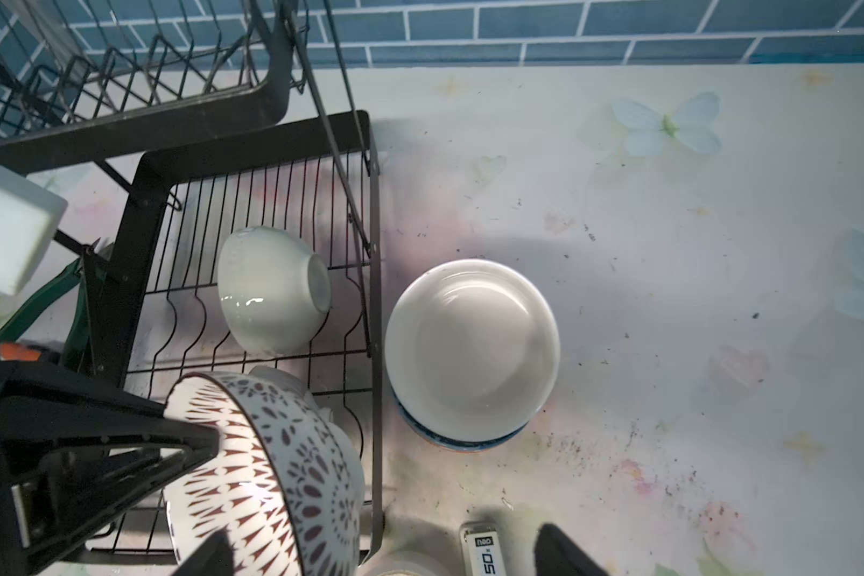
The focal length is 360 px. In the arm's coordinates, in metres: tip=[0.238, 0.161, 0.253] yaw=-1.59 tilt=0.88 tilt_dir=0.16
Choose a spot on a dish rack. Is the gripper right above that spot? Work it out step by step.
Dish rack: at (134, 262)
Where the gripper would land: (433, 514)
Error right in the image: about -0.318 m
Error up in the image: about 0.244 m
Image right, in the arm's axes = (cos(yaw), sin(yaw)) = (cos(-1.59), sin(-1.59)) = (-0.019, -1.000)
Image up, in the arm's axes = (-sin(yaw), cos(yaw)) = (1.000, -0.019)
Move = error right * image right + error up * image up = -0.318 * (-0.019, -1.000) + 0.244 * (1.000, -0.019) = (0.250, 0.313) m
New position = tip + move = (0.238, 0.161) + (0.250, 0.313) = (0.488, 0.474) m
Length of the move = sqrt(0.250^2 + 0.313^2) = 0.401 m
Lined up (within 0.02 m)? 0.401 >= 0.02, so no
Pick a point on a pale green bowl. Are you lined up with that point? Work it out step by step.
Pale green bowl: at (268, 292)
Where the gripper would land: (433, 514)
Error right in the image: about -0.115 m
Error up in the image: about 0.155 m
Image right, in the arm's axes = (cos(yaw), sin(yaw)) = (cos(-1.59), sin(-1.59)) = (-0.019, -1.000)
Image up, in the arm's axes = (-sin(yaw), cos(yaw)) = (1.000, -0.019)
Move = error right * image right + error up * image up = -0.115 * (-0.019, -1.000) + 0.155 * (1.000, -0.019) = (0.157, 0.112) m
New position = tip + move = (0.238, 0.161) + (0.157, 0.112) = (0.395, 0.273) m
Length of the move = sqrt(0.157^2 + 0.112^2) = 0.193 m
Lined up (within 0.02 m)? 0.193 >= 0.02, so no
